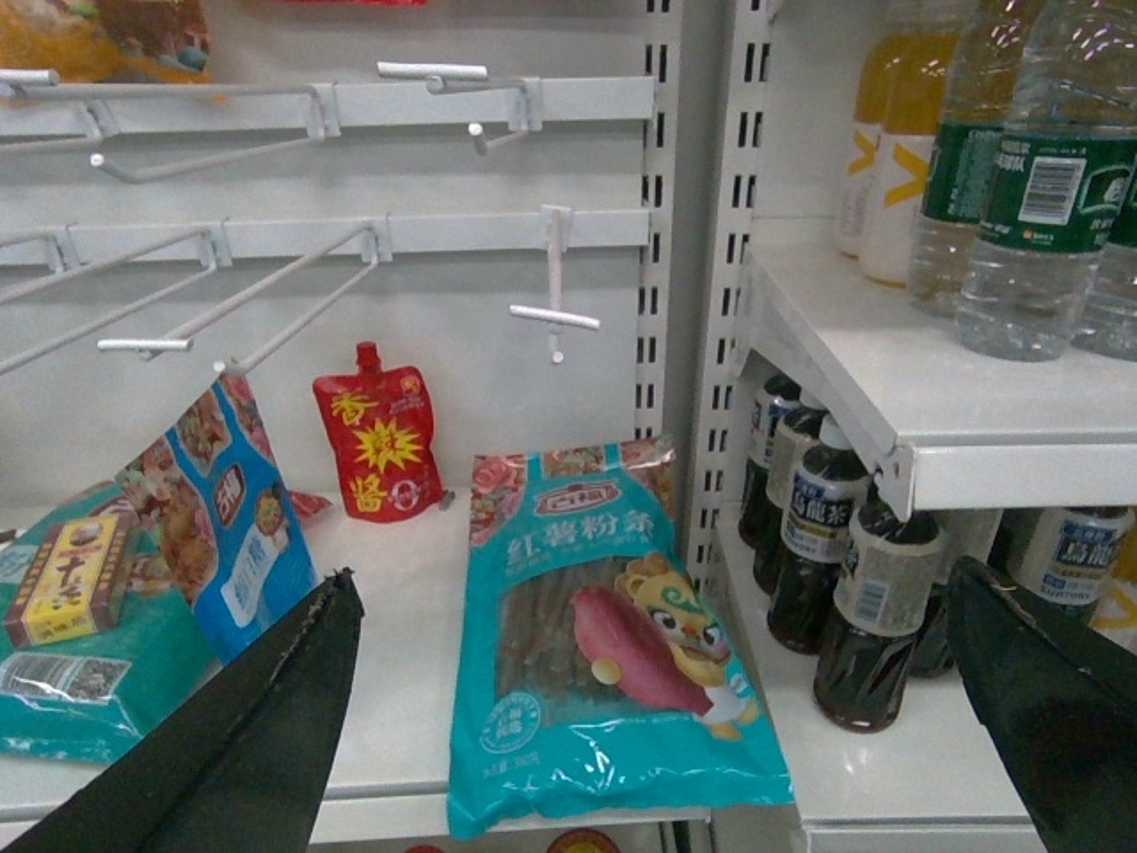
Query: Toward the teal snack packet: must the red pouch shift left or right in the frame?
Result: Right.
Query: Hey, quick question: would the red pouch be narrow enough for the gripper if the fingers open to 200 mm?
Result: Yes.
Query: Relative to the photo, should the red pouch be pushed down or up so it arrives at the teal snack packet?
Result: Down.
